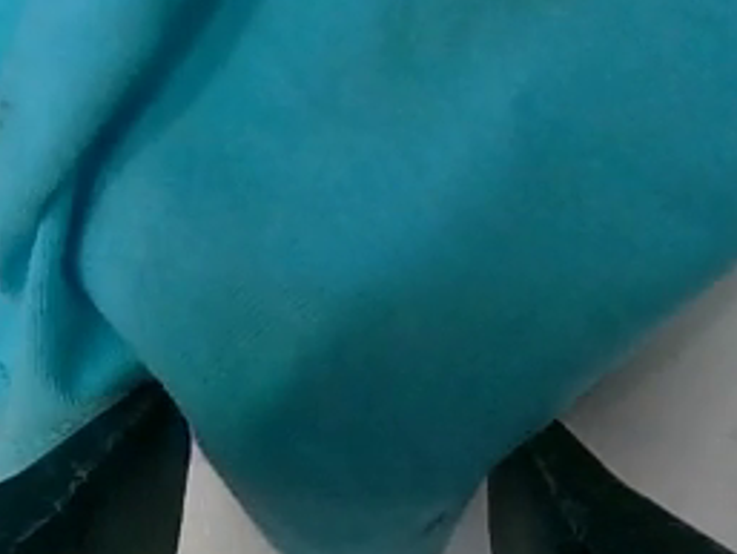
Q: For this image, determine the depth of point (x=202, y=133). Answer in m.
A: 0.122 m
Q: camera to point (x=506, y=492) distance pls
Answer in m.
A: 0.126 m
Q: How much distance separates the camera from point (x=70, y=377)? Answer in m.
A: 0.143 m
Q: Depth of point (x=253, y=509) from the viewer? Answer in m.
A: 0.148 m
Q: Could you estimate how far point (x=179, y=297) is from the camera? Answer in m.
A: 0.129 m
